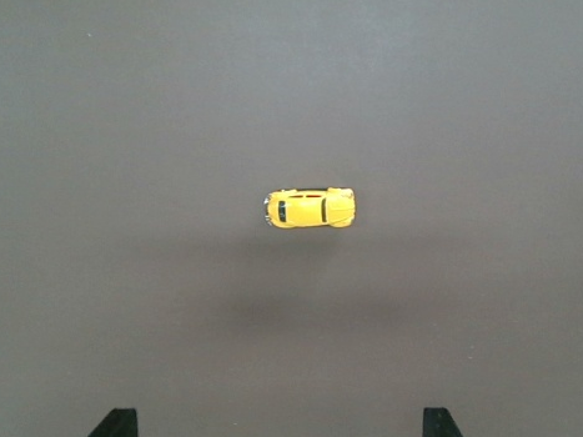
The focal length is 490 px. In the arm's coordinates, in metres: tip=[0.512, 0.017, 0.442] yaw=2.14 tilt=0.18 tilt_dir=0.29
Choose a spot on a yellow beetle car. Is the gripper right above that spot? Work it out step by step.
Yellow beetle car: at (306, 207)
Where the gripper would land: (320, 191)
Offset right in the image ≈ -0.017 m
Offset up in the image ≈ -0.015 m
Image right, in the arm's axes = (cos(yaw), sin(yaw)) = (cos(2.14), sin(2.14)) = (-0.539, 0.842)
Image up, in the arm's axes = (-sin(yaw), cos(yaw)) = (-0.842, -0.539)
Move = offset right * image right + offset up * image up = -0.017 * (-0.539, 0.842) + (-0.015) * (-0.842, -0.539) = (0.022, -0.006) m
Goal = tip + move = (0.512, 0.017) + (0.022, -0.006) = (0.534, 0.011) m
Distance to move = sqrt(0.022^2 + (-0.006)^2) = 0.023 m
Lined up (within 0.02 m)? 0.023 >= 0.02, so no
